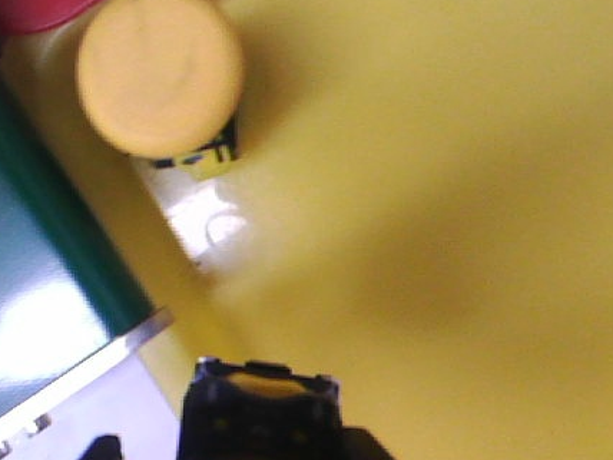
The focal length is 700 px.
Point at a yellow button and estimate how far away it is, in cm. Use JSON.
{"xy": [159, 70], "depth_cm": 16.2}
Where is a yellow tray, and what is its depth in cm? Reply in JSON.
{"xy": [454, 195], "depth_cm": 23.4}
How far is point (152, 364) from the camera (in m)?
0.218
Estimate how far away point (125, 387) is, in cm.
25.3
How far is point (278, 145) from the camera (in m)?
0.236
